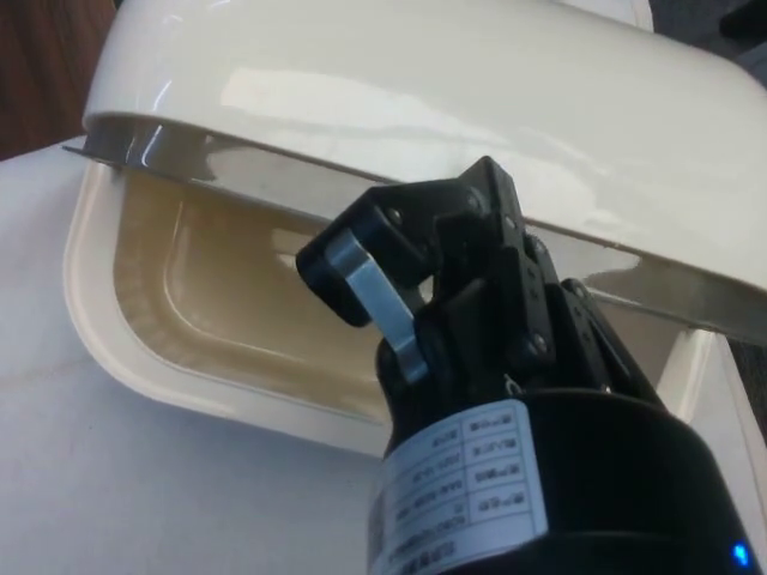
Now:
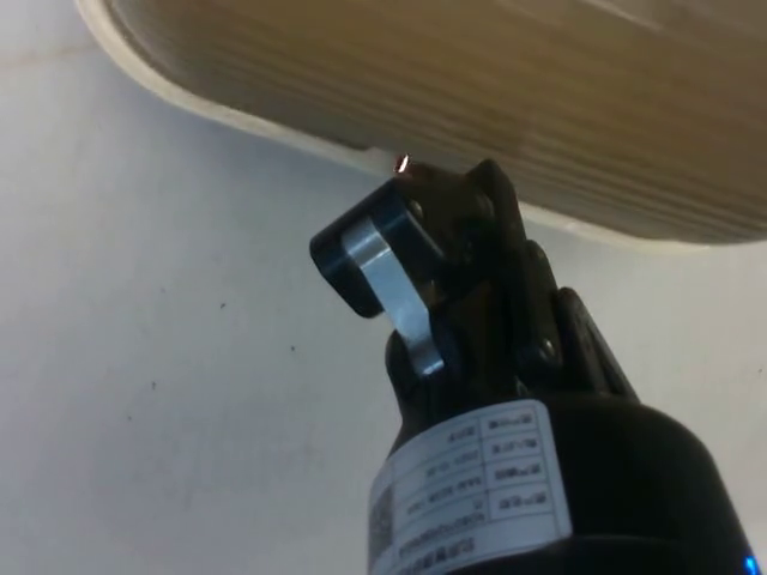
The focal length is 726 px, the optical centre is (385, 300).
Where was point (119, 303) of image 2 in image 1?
out of view
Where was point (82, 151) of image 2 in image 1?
[72, 450]
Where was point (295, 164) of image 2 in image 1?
[261, 448]
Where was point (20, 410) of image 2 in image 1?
out of view
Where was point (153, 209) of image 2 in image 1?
[132, 498]
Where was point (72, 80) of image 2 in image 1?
[70, 390]
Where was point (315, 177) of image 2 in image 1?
[279, 459]
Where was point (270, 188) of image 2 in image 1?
[238, 472]
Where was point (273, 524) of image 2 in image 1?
out of view
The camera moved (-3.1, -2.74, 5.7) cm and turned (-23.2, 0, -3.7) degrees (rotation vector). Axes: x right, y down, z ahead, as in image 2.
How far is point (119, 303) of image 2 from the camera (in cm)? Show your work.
In image 1: out of view, so can't triangulate
Depth ≈ 48.3 cm
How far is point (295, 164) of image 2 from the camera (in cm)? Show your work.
In image 1: (261, 448)
Lens distortion: small
With the camera's turn undone = (261, 448) rotated by (23.2, 0, 3.7) degrees = (261, 142)
Disparity in x = 261 − 295 = -34 px
Pixels from centre = 261 − 385 = -124 px
Depth = (focal length × move right − pixels from centre × move ahead) ÷ disparity = (726 × (-3.1) − (-124) × 5.7) ÷ (-34) = (-2250.6 − (-706.8)) ÷ (-34) = -1543.8 ÷ (-34) = 45.4 cm
